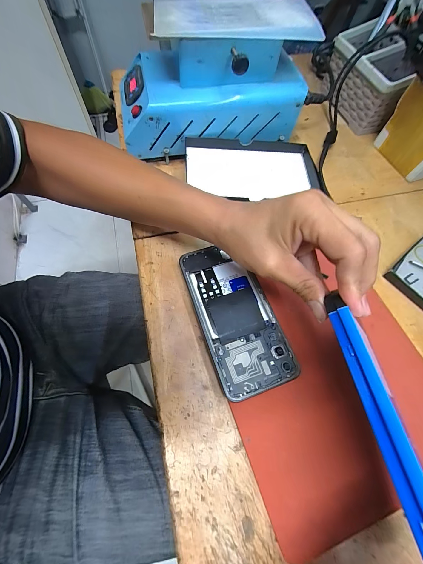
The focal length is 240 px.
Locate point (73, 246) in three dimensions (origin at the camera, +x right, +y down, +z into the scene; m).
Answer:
(-0.663, -0.176, 1.079)

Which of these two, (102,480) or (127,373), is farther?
(127,373)

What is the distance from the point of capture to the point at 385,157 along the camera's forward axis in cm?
37.3

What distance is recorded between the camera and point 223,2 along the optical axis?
0.812 ft

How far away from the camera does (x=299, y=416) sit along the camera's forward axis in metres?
0.227

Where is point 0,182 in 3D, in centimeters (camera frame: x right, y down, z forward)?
(-20.2, -9.7, 20.9)

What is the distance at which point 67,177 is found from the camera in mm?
224

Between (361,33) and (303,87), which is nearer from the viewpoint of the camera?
(303,87)

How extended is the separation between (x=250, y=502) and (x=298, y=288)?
0.180 metres

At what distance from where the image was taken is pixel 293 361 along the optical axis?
0.776 feet

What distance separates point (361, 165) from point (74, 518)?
0.626 meters

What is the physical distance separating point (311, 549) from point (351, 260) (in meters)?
0.218

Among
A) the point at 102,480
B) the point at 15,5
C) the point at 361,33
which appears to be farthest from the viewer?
the point at 15,5

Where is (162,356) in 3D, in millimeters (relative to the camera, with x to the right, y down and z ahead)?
(-52, 74, 241)

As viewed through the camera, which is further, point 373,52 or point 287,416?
point 373,52

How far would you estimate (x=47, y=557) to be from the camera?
0.295m

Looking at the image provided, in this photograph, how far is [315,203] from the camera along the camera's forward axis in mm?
155

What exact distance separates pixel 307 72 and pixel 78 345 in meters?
0.640

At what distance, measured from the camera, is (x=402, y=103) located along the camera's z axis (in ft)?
1.052

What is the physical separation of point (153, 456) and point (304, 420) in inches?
9.87

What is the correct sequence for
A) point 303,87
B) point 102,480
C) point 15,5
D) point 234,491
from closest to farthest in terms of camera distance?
point 234,491 < point 303,87 < point 102,480 < point 15,5

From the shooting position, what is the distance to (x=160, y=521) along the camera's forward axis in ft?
1.032

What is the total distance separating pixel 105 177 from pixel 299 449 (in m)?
0.307
